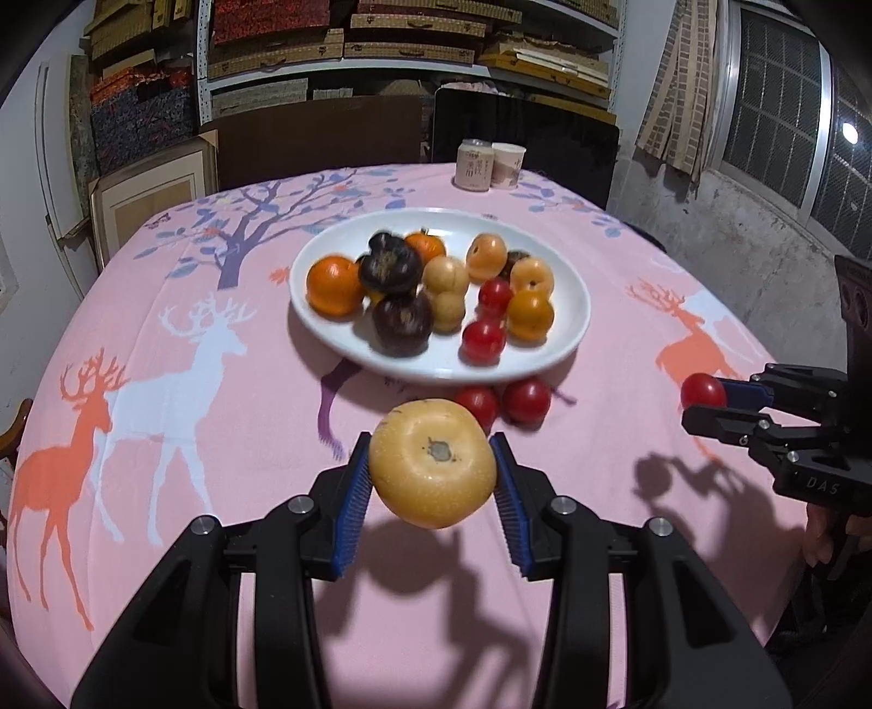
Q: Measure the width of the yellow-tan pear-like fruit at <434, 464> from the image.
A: Approx. 40 millimeters.
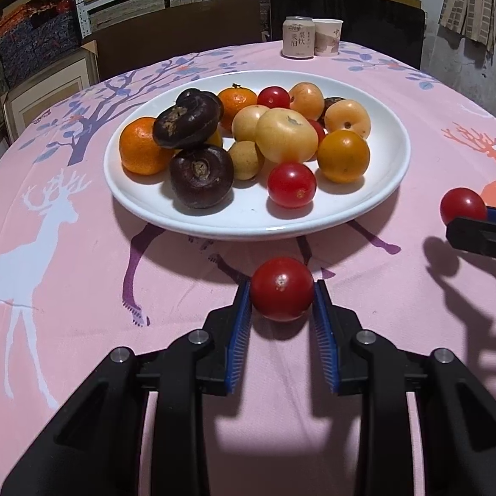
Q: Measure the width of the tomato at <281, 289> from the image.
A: Approx. 28 millimeters.
